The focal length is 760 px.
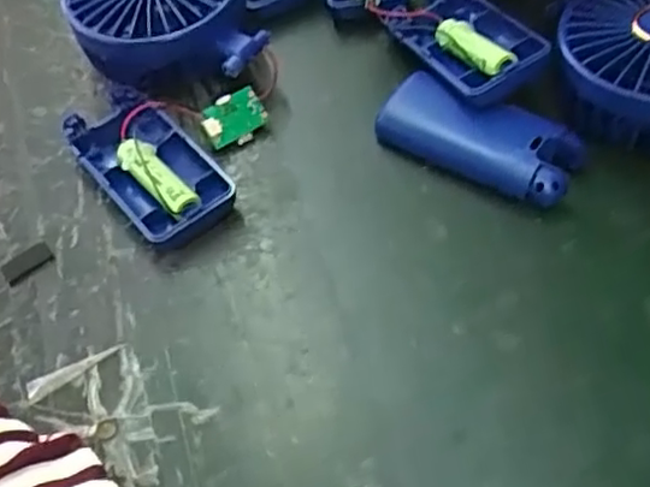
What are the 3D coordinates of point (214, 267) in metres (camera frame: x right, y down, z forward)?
(-0.048, 0.011, 0.332)

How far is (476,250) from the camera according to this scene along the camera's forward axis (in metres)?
0.33

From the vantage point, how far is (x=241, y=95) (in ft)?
1.21

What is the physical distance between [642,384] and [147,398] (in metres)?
0.19

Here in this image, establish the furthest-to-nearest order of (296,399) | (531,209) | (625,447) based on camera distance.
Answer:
(531,209) → (296,399) → (625,447)

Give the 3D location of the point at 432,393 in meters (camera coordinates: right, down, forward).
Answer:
(0.042, 0.058, 0.289)

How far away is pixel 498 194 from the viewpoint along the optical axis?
0.34m

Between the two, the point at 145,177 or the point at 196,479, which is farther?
the point at 145,177

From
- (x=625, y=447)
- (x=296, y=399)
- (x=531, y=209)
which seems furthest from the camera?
(x=531, y=209)

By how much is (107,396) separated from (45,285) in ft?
0.21

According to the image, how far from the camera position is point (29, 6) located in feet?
1.44

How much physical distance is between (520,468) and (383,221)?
0.406ft

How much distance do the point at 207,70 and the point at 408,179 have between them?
4.55 inches

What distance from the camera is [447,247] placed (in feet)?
1.08

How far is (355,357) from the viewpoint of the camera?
11.90 inches

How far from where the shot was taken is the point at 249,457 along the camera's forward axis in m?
0.29

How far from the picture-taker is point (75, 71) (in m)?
0.41

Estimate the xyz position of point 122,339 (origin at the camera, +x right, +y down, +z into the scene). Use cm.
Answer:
(-8.5, 4.0, 31.9)

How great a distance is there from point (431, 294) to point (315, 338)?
0.170ft

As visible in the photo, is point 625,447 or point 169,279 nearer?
point 625,447

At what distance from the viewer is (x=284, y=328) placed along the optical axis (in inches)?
12.39

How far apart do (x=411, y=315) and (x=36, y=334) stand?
0.16 meters
